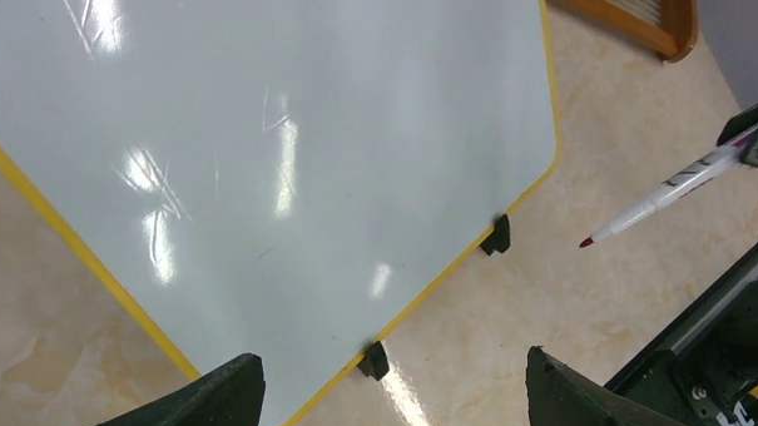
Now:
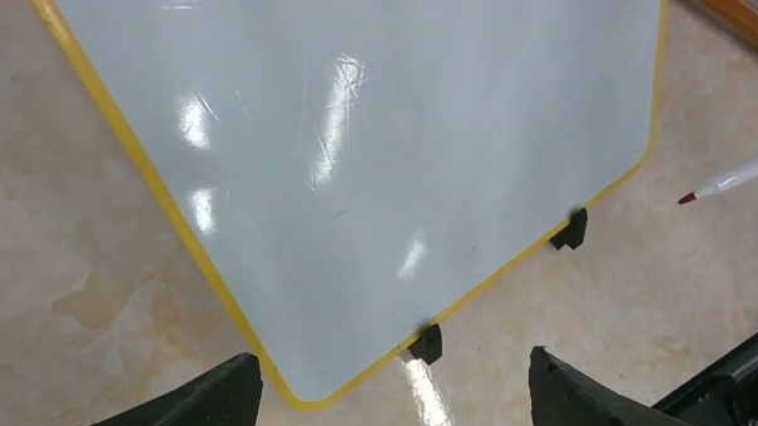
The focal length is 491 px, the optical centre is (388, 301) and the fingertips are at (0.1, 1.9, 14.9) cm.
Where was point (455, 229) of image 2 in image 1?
[384, 250]
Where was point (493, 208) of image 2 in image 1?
[416, 226]
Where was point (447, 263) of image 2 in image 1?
[383, 282]
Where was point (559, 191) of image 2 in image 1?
[477, 202]
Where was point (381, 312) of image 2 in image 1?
[324, 338]
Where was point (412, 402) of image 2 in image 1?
[368, 419]
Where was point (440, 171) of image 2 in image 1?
[360, 198]
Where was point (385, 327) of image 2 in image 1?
[329, 351]
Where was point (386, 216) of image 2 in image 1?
[315, 246]
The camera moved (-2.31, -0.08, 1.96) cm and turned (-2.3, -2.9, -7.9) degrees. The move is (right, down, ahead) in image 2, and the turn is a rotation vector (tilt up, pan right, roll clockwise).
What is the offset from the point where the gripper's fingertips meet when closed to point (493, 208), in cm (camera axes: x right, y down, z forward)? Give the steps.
In image 1: (416, 226)
Lens distortion: small
Corrected for the turn = (416, 226) rotated by (2.3, 2.9, 7.9) degrees = (453, 212)
Parallax in x = 453 − 493 = -40 px
Pixels from centre = 453 − 388 = 65 px
Depth = (focal length × move right − pixels from centre × move ahead) / parallax = (491 × (-2.31) − 65 × 1.96) / (-40) = (-1134.21 − 127.4) / (-40) = -1261.61 / (-40) = 31.5 cm
Right of the camera = (x − centre x) × depth / focal length = (493 − 388) × 31.5 / 491 = 6.7 cm
Down from the camera = (y − centre y) × depth / focal length = (208 − 301) × 31.5 / 491 = -6.0 cm
Offset = (right, down, depth) − fingertips = (6.7, -6.0, 31.5) − (0.1, 1.9, 14.9) = (6.6, -7.9, 16.6) cm
Between the fingers? no
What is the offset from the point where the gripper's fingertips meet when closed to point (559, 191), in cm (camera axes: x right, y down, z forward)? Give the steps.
In image 1: (477, 202)
Lens distortion: small
Corrected for the turn = (477, 202) rotated by (2.3, 2.9, 7.9) degrees = (518, 195)
Parallax in x = 518 − 559 = -41 px
Pixels from centre = 518 − 388 = 130 px
Depth = (focal length × move right − pixels from centre × move ahead) / parallax = (491 × (-2.31) − 130 × 1.96) / (-41) = (-1134.21 − 254.8) / (-41) = -1389.01 / (-41) = 33.9 cm
Right of the camera = (x − centre x) × depth / focal length = (559 − 388) × 33.9 / 491 = 11.8 cm
Down from the camera = (y − centre y) × depth / focal length = (191 − 301) × 33.9 / 491 = -7.6 cm
Offset = (right, down, depth) − fingertips = (11.8, -7.6, 33.9) − (0.1, 1.9, 14.9) = (11.7, -9.5, 19.0) cm
Between the fingers? no
